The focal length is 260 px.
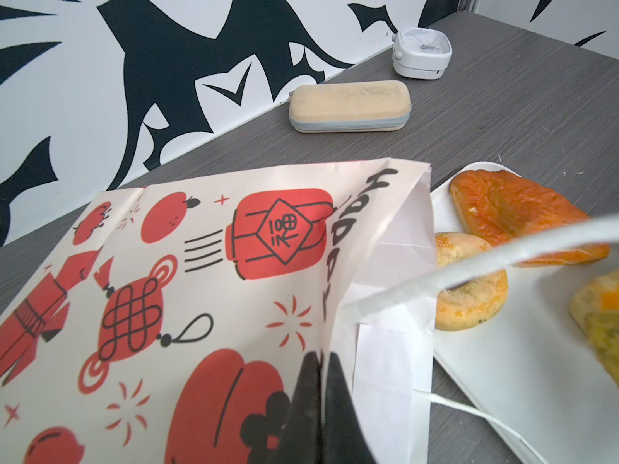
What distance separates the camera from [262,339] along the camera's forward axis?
119 millimetres

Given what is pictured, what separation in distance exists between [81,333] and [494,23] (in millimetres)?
778

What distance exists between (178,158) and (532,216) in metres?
0.46

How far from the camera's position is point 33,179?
0.36 meters

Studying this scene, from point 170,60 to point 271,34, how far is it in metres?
0.16

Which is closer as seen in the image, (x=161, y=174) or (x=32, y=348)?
(x=32, y=348)

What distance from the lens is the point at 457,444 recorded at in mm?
200

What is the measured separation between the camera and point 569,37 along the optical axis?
0.48 metres

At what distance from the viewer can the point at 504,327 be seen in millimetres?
232

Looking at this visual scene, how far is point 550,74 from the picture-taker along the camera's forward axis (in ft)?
1.34

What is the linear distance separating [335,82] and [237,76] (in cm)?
17.6

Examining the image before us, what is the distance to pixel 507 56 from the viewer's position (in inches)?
17.58

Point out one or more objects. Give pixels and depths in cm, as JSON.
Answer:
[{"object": "paper bag", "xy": [179, 281], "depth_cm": 15.0}]

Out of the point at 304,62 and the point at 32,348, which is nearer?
the point at 32,348

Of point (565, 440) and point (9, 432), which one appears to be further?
point (565, 440)

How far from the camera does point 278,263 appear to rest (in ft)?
0.44

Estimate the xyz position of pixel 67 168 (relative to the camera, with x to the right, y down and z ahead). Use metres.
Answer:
(-0.337, -0.084, 0.370)

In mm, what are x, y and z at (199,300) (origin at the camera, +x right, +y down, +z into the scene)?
(-57, 33, 139)
